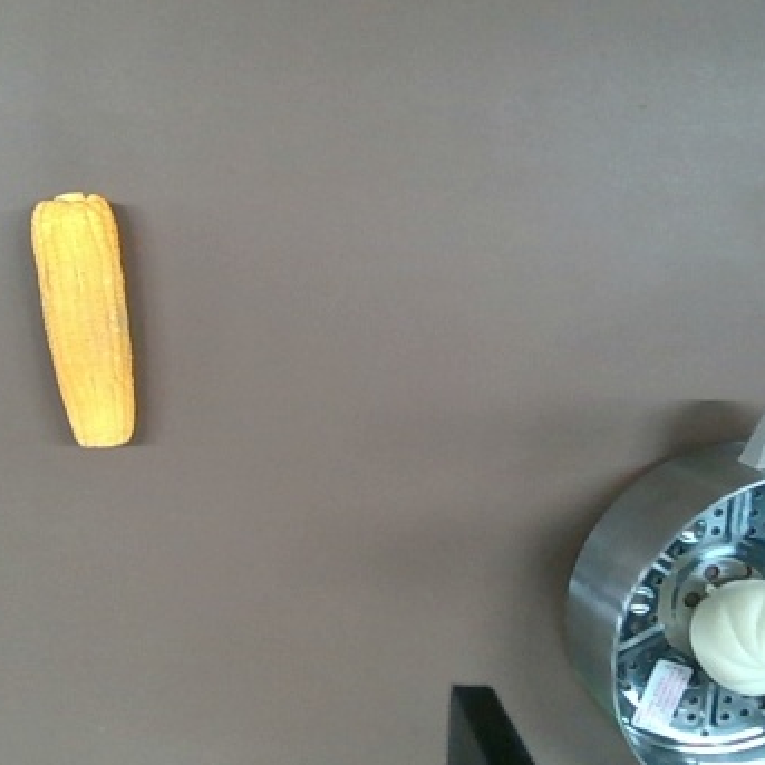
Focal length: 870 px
Q1. How much do the fingers need to go left or right to get in line with the corn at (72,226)? Reply in plain English.
A1. The lateral move that lines the hand up with the corn is 9.5cm left.

Q2. Advance the TCP 20cm along its approach direction: would it remain short of the corn? True or false?
A2. true

Q3. In the wrist cam view, is the corn up or down from where the gripper points, and by how much? Reply in plain English.
A3. In the wrist camera image, the vertical offset of the corn from the gripper's pointing line is 11.6cm up.

